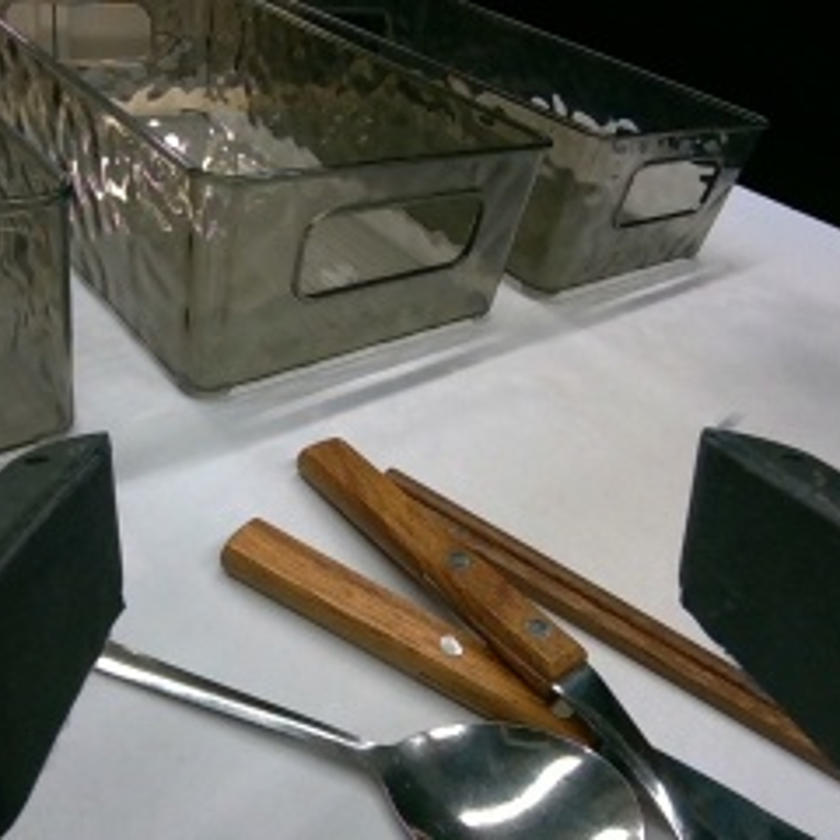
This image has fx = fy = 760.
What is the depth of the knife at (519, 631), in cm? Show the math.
True span ≈ 1.5 cm
Endpoints: (497, 654), (541, 609)
Span in pixels = √((541 - 497)² + (654 - 609)²) = 63 px
Distance from the camera = focal length × true span / span in pixels = 760 × 1.5 / 63 = 18.1 cm
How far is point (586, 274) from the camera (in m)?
0.363
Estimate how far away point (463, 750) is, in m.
0.160
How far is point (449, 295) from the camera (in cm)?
30.3
